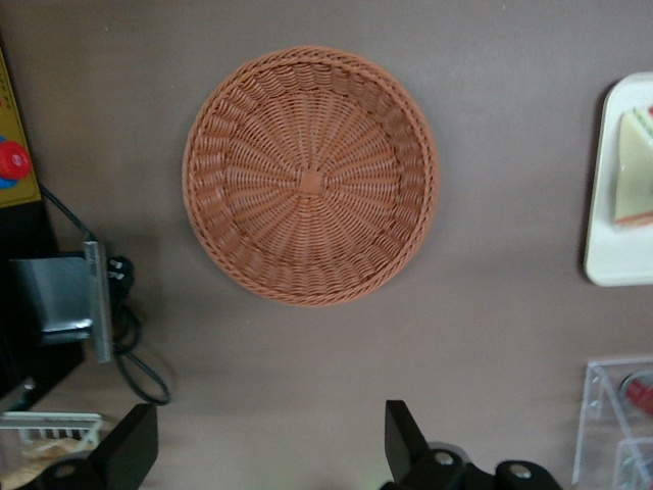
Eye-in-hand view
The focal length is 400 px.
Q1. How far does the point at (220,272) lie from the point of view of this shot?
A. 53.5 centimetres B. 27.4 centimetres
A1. A. 53.5 centimetres

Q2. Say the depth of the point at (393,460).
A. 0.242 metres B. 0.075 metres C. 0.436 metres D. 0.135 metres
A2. D. 0.135 metres

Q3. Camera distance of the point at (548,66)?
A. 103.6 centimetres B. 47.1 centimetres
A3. B. 47.1 centimetres

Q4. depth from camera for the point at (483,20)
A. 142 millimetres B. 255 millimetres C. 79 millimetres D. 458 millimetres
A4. D. 458 millimetres

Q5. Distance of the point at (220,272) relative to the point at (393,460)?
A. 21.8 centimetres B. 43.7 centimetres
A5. B. 43.7 centimetres

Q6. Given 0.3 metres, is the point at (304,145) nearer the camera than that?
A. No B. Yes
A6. A. No

